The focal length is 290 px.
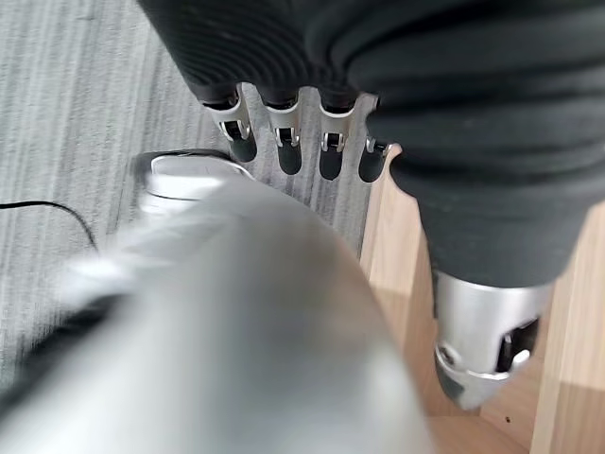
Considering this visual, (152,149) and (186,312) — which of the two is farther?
(152,149)

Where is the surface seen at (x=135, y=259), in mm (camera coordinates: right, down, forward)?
(-92, 9, 157)

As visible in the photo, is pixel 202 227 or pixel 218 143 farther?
pixel 218 143

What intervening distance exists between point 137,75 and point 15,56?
21.2 cm

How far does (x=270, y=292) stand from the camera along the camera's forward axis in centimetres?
12.3

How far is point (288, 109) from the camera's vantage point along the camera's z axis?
0.145m

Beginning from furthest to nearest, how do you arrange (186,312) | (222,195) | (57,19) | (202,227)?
(57,19) → (222,195) → (202,227) → (186,312)

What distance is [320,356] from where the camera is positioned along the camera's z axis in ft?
0.434

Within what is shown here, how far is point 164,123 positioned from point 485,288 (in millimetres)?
677

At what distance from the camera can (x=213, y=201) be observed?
22.5 centimetres

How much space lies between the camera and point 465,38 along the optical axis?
4.2 centimetres

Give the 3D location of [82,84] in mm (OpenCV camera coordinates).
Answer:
(-432, -300, 564)

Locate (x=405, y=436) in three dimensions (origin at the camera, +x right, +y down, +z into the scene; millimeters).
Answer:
(40, 81, 124)

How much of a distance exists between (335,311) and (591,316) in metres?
0.285

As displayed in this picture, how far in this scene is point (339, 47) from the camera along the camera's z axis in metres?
0.056

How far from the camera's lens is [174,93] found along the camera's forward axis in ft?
1.974

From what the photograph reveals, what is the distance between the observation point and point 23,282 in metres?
0.548

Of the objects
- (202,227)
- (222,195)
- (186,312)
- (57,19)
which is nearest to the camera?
(186,312)

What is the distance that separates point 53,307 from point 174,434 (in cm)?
64.3

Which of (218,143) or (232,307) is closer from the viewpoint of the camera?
(232,307)

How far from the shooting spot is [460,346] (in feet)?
0.238

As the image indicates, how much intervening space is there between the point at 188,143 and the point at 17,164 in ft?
0.997

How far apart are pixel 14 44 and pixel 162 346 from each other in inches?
29.70
